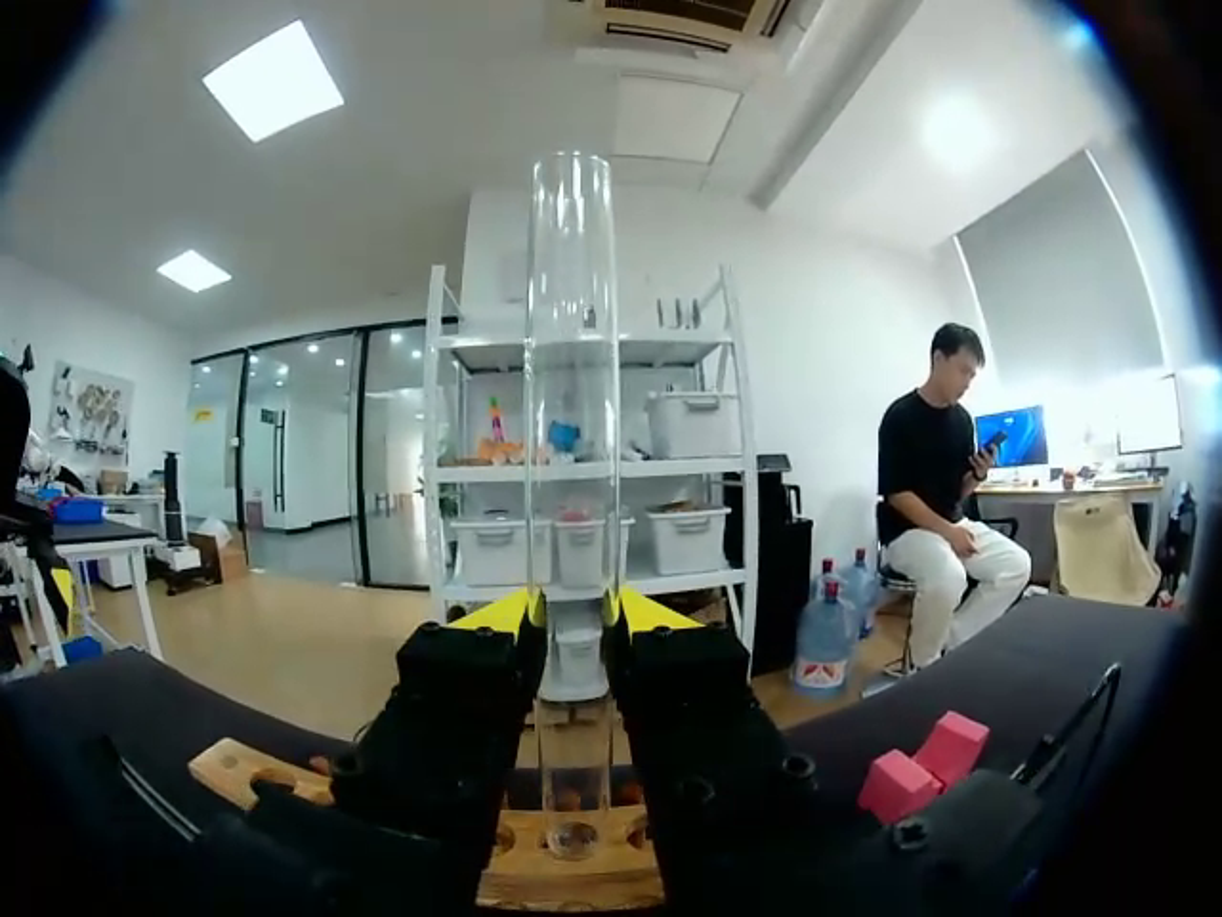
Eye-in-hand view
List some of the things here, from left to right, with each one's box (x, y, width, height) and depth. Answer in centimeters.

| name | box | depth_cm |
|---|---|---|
| white metal shelf | [435, 457, 308, 26] | 135.0 |
| white metal shelf | [437, 329, 296, 44] | 154.8 |
| white metal shelf | [441, 567, 306, 35] | 132.5 |
| white storage bin | [451, 518, 101, 68] | 128.7 |
| white storage bin | [554, 518, 80, 70] | 9.7 |
| white storage bin | [647, 392, 94, 66] | 138.2 |
| white storage bin | [647, 506, 82, 69] | 136.1 |
| blue water jug | [792, 577, 65, 122] | 120.2 |
| blue water jug | [838, 548, 40, 90] | 153.1 |

